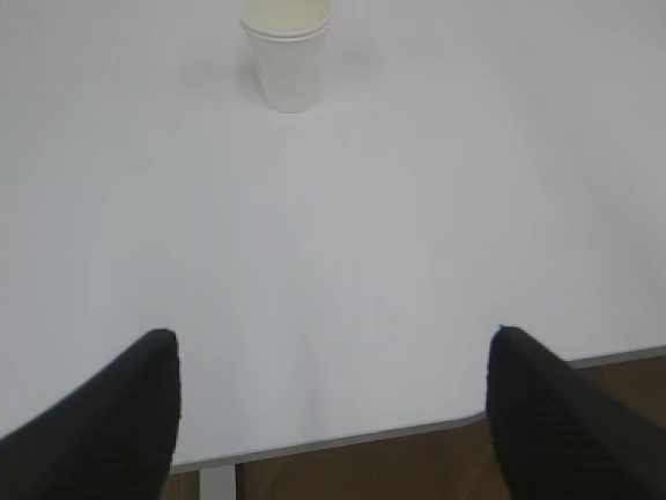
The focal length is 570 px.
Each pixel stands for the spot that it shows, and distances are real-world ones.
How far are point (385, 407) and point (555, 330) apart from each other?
0.125 meters

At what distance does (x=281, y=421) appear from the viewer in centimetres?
34.9

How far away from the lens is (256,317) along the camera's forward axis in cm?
39.0

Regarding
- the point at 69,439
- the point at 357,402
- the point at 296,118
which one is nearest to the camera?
the point at 69,439

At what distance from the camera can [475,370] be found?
36.6 cm

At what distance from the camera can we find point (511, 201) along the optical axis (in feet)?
1.462

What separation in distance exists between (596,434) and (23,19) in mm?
689

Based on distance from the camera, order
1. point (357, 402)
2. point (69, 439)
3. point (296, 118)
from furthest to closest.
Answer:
point (296, 118) > point (357, 402) > point (69, 439)

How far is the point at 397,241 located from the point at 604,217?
0.158 m

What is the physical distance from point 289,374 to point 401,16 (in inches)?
15.97

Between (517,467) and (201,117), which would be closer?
(517,467)

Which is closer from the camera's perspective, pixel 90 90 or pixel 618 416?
pixel 618 416

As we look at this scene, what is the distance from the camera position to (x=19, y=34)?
22.89 inches

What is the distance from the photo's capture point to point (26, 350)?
1.240 ft

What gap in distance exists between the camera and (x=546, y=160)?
0.469 meters

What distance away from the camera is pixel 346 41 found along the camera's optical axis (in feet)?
1.861

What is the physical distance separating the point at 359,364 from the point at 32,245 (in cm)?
26.0

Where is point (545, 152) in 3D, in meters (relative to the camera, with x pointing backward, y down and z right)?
(-0.475, -0.082, 0.177)

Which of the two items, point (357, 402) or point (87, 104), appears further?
point (87, 104)

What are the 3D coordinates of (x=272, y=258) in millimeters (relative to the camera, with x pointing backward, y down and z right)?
(-418, 6, -45)

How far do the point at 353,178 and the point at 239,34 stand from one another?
0.753 ft

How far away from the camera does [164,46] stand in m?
0.566

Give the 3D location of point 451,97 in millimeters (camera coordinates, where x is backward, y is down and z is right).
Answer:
(-516, -139, 108)
